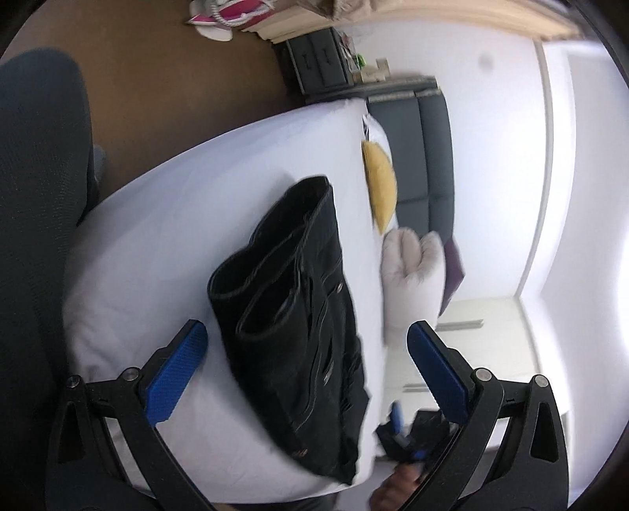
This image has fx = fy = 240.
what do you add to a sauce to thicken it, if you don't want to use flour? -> a cornstarch slurry
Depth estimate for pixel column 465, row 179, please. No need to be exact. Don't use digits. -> five feet
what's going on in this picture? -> a gripper with blue pads is held over a bed with a white sheet, where a dark folded garment is lying, and another gripper is visible near a hand.
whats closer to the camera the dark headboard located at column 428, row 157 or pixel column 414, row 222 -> the dark headboard located at column 428, row 157
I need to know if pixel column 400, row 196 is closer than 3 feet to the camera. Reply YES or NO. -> NO
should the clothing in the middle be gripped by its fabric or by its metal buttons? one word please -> fabric
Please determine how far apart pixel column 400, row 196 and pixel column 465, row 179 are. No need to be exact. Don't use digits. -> two feet
